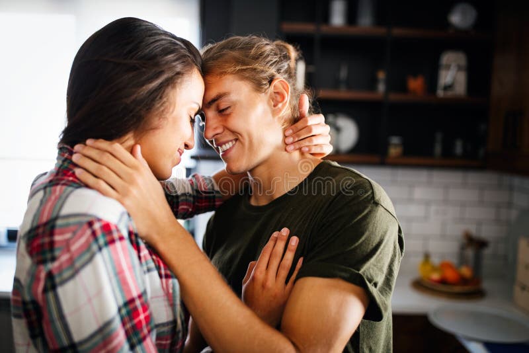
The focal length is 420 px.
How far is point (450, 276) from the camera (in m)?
2.729
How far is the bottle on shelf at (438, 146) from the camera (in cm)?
299.4
